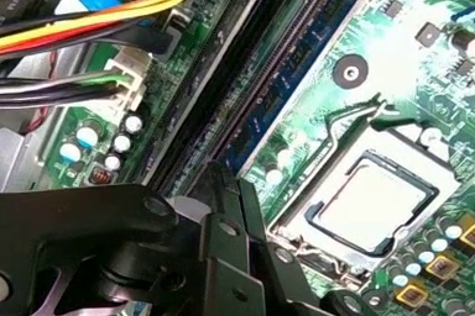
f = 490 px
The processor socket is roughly 5.8 cm across.
